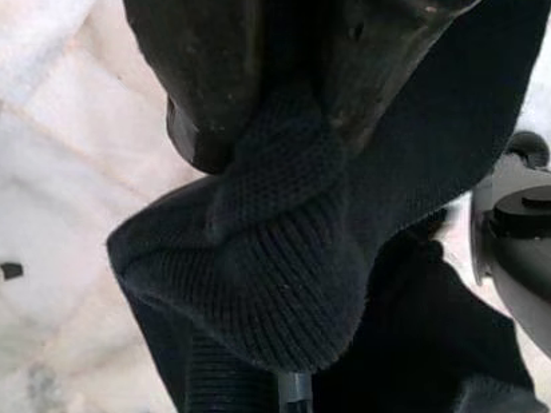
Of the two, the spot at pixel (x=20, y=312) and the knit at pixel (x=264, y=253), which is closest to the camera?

knit at pixel (x=264, y=253)

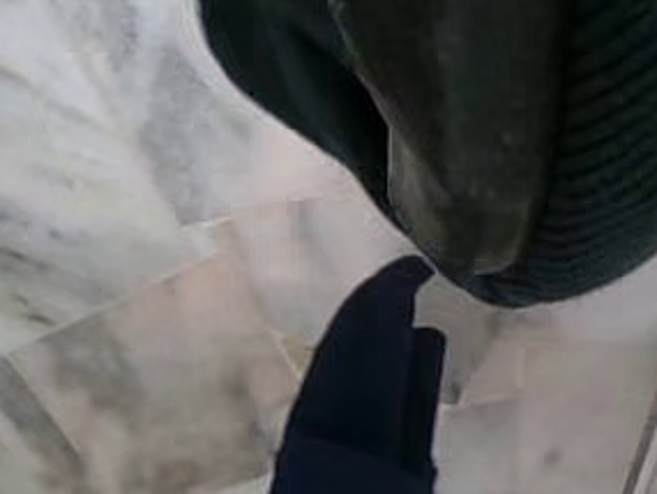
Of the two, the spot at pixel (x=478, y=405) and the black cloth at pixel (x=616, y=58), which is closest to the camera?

black cloth at pixel (x=616, y=58)

